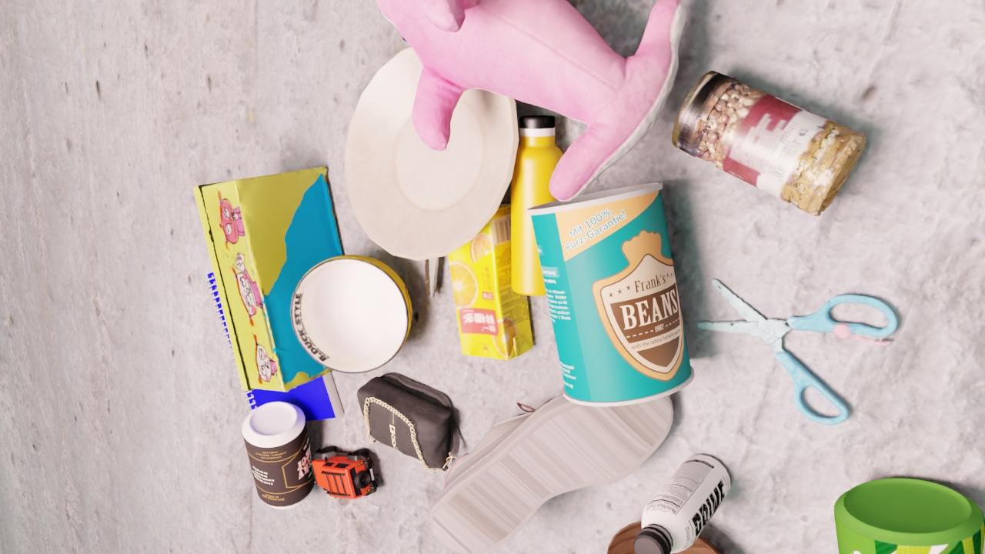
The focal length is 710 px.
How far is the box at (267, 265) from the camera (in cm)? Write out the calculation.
Edges: (260, 177), (301, 384)
True size ≈ 22.4 cm
Apparent size = √((301 - 260)² + (384 - 177)²) = 211 px
Depth = focal length · true size / apparent size = 710 · 22.4 / 211 = 75.4 cm
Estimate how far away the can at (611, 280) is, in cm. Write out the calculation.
Edges: (594, 192), (632, 403)
True size ≈ 16.0 cm
Apparent size = √((632 - 594)² + (403 - 192)²) = 214 px
Depth = focal length · true size / apparent size = 710 · 16.0 / 214 = 53.1 cm
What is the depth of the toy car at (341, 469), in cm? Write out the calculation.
Edges: (313, 472), (374, 472)
True size ≈ 7.1 cm
Apparent size = 374 - 313 = 61 px
Depth = focal length · true size / apparent size = 710 · 7.1 / 61 = 82.6 cm
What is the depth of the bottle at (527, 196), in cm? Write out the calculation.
Edges: (543, 115), (521, 295)
True size ≈ 14.9 cm
Apparent size = √((543 - 521)² + (295 - 115)²) = 181 px
Depth = focal length · true size / apparent size = 710 · 14.9 / 181 = 58.4 cm
